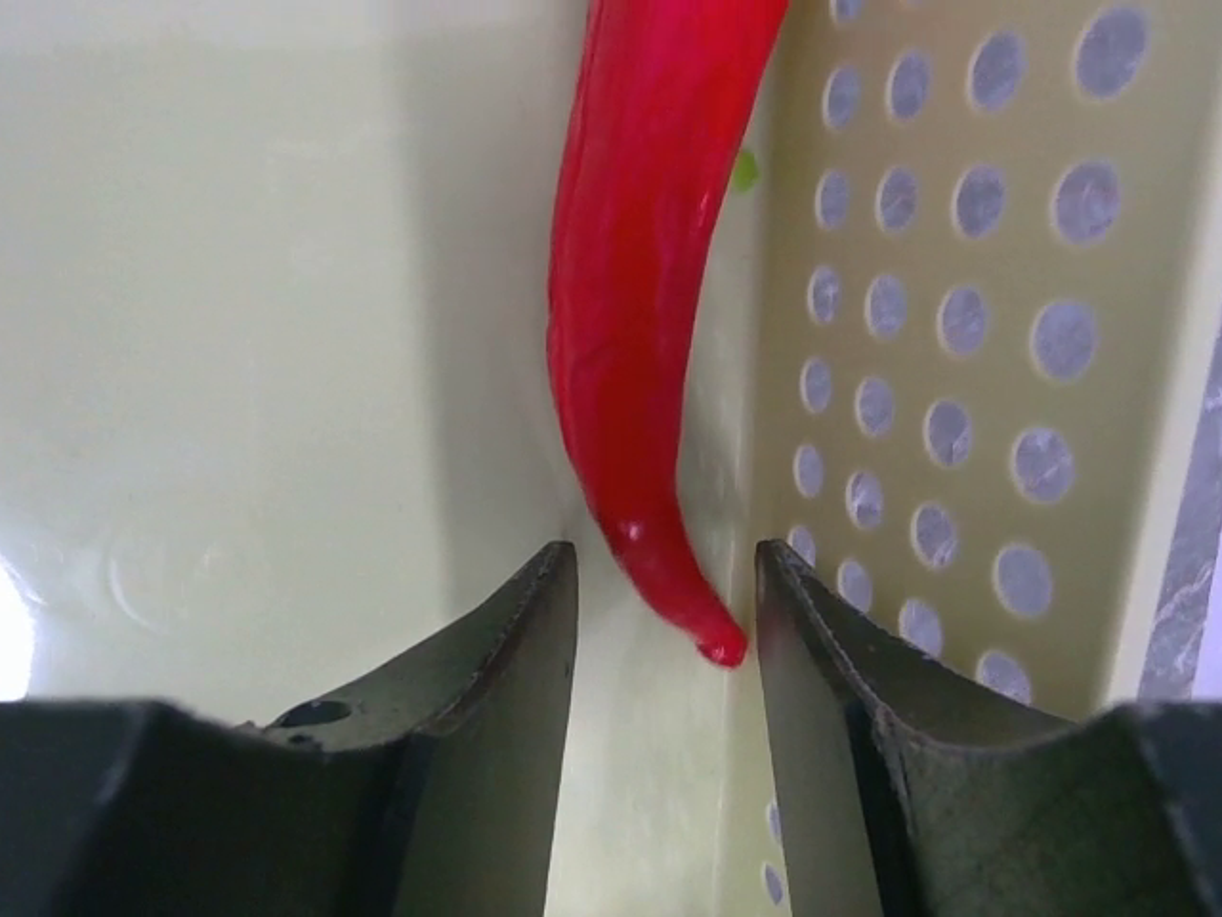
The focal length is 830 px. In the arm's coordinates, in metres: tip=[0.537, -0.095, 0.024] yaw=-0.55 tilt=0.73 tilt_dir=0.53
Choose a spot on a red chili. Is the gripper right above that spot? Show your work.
Red chili: at (674, 56)
Going straight down, the gripper lands at: (665, 553)
Error right in the image ≈ -0.009 m
Error up in the image ≈ 0.076 m
Image right, in the arm's axes = (cos(yaw), sin(yaw)) = (cos(-0.55), sin(-0.55)) = (0.853, -0.523)
Image up, in the arm's axes = (-sin(yaw), cos(yaw)) = (0.523, 0.853)
Move = error right · image right + error up · image up = -0.009 · (0.853, -0.523) + 0.076 · (0.523, 0.853) = (0.032, 0.070) m
Target = tip + move = (0.537, -0.095) + (0.032, 0.070) = (0.569, -0.025) m
Distance to move = √(0.032² + 0.070²) = 0.077 m
Lined up (within 0.02 m)? 0.077 ≥ 0.02, so no
